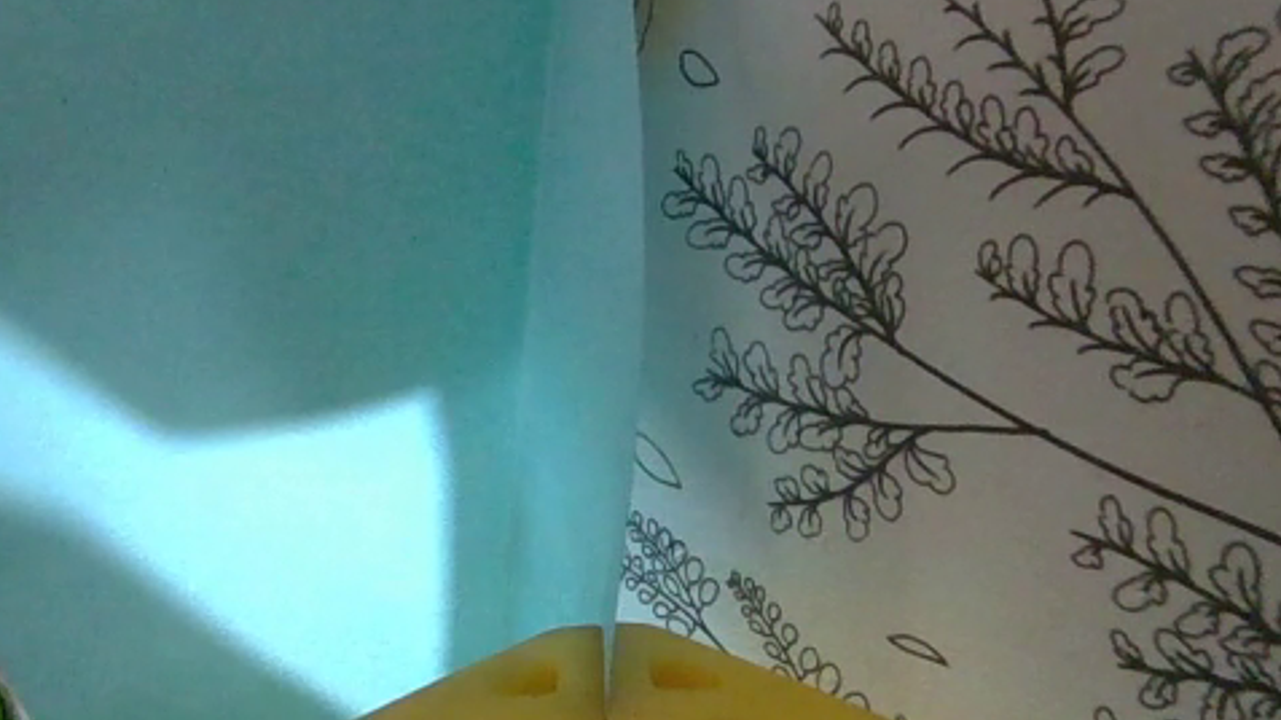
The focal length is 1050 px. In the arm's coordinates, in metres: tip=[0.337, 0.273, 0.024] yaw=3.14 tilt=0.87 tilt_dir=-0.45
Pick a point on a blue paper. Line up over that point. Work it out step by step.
Blue paper: at (197, 259)
Going straight down, the gripper lands at: (684, 640)
Gap right in the picture ≈ -0.029 m
Gap up in the picture ≈ 0.037 m
Picture right, in the arm's axes = (cos(yaw), sin(yaw)) = (cos(3.14), sin(3.14)) = (-1.000, 0.002)
Picture up, in the arm's axes = (-sin(yaw), cos(yaw)) = (-0.002, -1.000)
Move = gap right × picture right + gap up × picture up = -0.029 × (-1.000, 0.002) + 0.037 × (-0.002, -1.000) = (0.029, -0.037) m
Target = tip + move = (0.337, 0.273) + (0.029, -0.037) = (0.366, 0.236) m
Distance to move = √(0.029² + (-0.037)²) = 0.047 m
Lined up before moving (within 0.02 m)? 0.047 ≥ 0.02, so no
